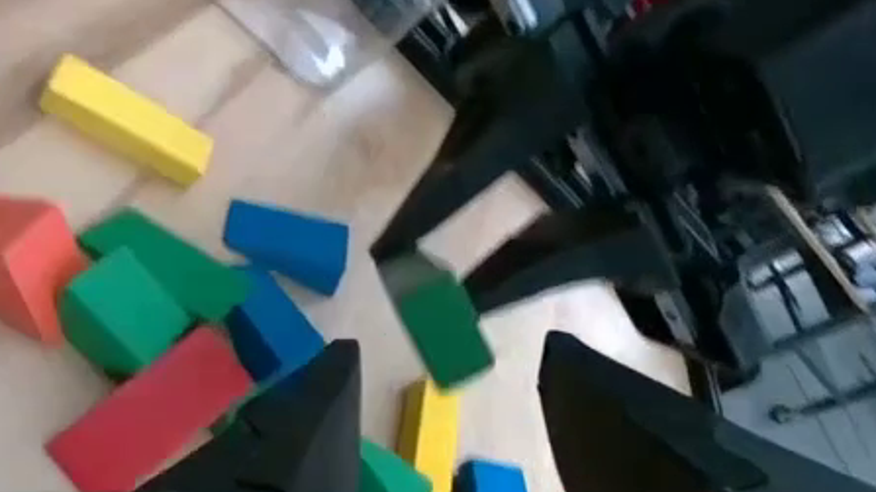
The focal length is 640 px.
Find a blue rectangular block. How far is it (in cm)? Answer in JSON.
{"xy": [292, 244], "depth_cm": 31.4}
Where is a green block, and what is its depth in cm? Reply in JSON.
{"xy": [210, 287], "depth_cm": 25.5}
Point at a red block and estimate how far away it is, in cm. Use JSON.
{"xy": [114, 449], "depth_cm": 21.0}
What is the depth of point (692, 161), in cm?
20.0
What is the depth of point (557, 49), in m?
0.19
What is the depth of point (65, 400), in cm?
21.5
